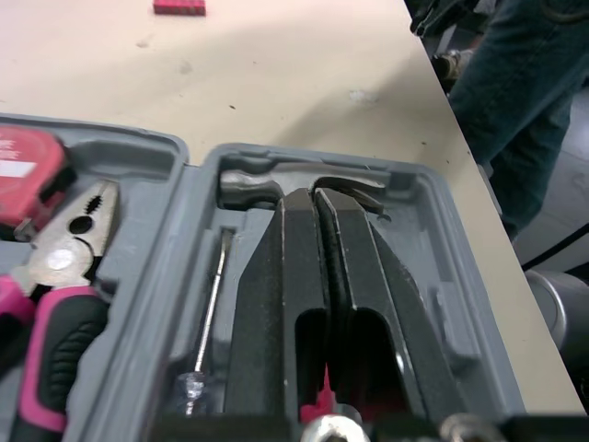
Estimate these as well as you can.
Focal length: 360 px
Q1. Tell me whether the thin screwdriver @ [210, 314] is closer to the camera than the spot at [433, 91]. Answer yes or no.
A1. Yes.

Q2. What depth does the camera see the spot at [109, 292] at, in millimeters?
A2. 128 millimeters.

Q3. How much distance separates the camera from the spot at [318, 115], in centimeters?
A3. 27.1 centimeters.

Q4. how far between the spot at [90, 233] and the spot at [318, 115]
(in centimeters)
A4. 18.6 centimeters.

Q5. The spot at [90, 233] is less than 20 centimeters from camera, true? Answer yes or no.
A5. Yes.

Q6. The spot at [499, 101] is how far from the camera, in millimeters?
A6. 627 millimeters.

